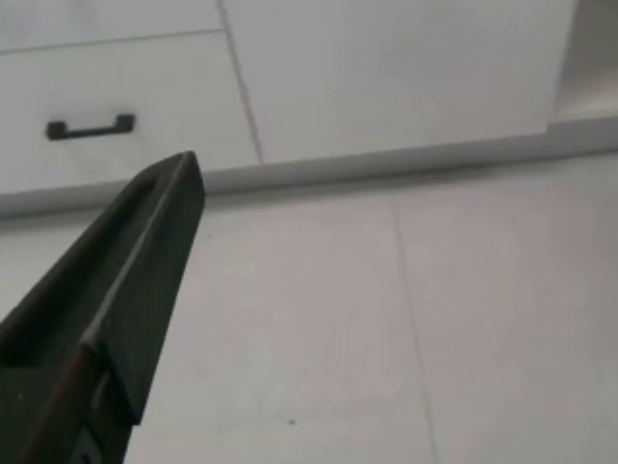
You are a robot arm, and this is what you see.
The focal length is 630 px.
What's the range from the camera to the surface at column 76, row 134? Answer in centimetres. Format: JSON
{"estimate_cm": 79.8}
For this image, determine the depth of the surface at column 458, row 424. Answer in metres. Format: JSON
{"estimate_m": 0.738}
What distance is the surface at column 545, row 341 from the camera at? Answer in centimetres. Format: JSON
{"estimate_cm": 78.2}
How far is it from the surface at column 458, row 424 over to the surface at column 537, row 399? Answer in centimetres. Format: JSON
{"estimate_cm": 10.1}
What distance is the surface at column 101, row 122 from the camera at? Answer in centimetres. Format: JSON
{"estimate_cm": 80.3}
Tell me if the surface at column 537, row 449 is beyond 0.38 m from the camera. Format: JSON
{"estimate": true}
